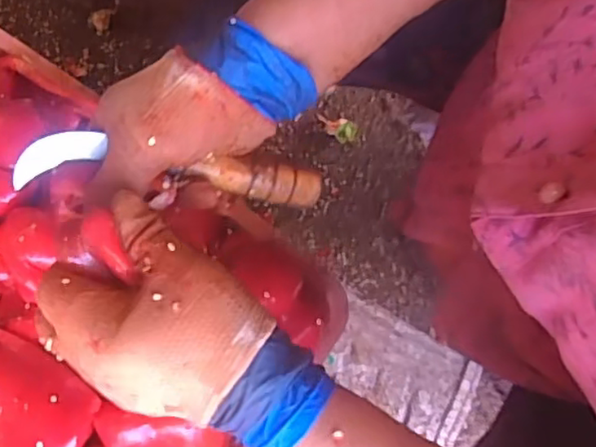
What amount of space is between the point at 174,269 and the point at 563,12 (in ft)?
0.666

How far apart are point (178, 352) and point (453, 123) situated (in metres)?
0.286

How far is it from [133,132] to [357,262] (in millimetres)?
576

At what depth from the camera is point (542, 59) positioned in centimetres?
29.8

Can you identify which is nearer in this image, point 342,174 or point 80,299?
point 80,299

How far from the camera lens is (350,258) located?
0.868 meters

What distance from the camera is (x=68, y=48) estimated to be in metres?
0.852

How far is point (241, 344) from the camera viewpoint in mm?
295

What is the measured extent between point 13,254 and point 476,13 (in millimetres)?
380

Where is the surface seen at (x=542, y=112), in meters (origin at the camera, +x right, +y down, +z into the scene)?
(0.104, -0.050, 0.299)

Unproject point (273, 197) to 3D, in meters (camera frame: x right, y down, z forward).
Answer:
(-0.017, -0.016, 0.386)

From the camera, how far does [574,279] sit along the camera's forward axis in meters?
0.282

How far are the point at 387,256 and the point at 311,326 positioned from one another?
0.391 m

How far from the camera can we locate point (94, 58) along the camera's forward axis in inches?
33.61

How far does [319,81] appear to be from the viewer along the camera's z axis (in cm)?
36.1

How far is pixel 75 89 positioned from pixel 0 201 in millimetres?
128

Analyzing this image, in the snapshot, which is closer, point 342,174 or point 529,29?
point 529,29

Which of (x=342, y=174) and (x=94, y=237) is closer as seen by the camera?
(x=94, y=237)

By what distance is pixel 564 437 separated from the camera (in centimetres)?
43.8

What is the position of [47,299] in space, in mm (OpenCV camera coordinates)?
(-123, 38, 293)

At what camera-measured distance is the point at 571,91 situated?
0.284 m
